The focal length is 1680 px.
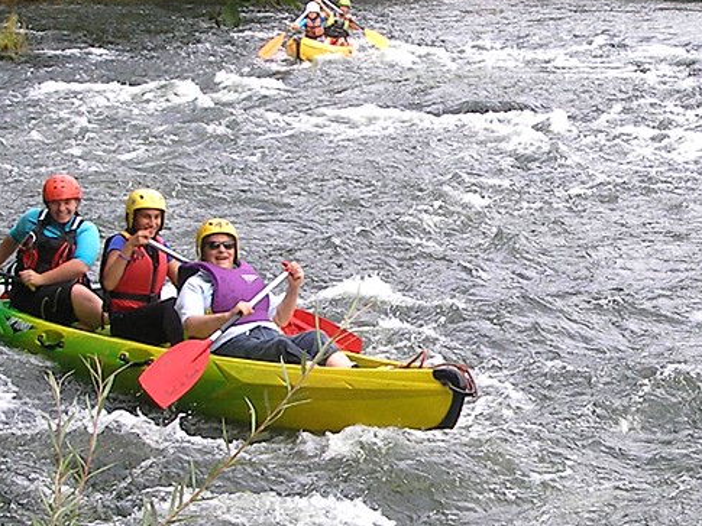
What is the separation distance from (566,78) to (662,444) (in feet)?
44.9

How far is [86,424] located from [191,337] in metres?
0.77

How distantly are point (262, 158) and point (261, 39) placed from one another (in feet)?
35.1

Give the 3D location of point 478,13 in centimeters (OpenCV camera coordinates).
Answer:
(251, -492, 3299)

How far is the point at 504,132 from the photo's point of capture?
16.7 m

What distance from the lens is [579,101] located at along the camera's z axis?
1890cm

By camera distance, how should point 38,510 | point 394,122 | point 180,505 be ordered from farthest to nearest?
1. point 394,122
2. point 38,510
3. point 180,505

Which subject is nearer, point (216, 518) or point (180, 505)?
point (180, 505)

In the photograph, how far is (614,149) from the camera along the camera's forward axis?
51.9 ft

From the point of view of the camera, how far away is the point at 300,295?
1052 centimetres

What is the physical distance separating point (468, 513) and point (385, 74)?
1485 cm

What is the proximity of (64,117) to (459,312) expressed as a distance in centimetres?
846

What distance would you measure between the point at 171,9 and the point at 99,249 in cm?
2175

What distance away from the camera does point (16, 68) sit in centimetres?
2113

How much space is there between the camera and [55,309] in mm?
9149

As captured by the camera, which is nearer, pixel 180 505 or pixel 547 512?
pixel 180 505

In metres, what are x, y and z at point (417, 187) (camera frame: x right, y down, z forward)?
(0.55, -0.63, 13.82)

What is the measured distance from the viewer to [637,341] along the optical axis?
9.43 meters

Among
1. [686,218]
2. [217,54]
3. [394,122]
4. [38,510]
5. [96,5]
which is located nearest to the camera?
[38,510]

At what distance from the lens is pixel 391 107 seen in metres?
18.4

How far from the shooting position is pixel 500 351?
30.5 feet

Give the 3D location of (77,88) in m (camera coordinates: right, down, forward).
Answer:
(-3.17, -2.02, 19.52)

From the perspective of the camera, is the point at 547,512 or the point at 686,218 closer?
the point at 547,512
